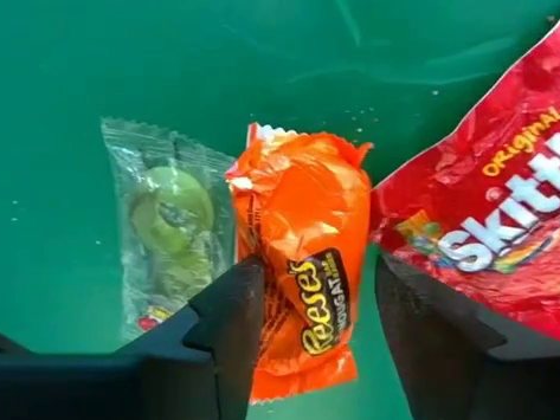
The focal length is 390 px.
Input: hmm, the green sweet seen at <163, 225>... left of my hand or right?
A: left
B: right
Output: A: left
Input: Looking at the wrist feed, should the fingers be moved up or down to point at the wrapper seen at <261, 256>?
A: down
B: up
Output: B: up
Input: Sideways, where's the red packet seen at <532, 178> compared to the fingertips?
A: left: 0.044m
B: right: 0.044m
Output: B: right: 0.044m
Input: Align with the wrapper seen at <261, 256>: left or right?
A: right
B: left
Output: B: left
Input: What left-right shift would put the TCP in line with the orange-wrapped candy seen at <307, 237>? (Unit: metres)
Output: Left: 0.007m.
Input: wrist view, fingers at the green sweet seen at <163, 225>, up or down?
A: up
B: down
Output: A: up
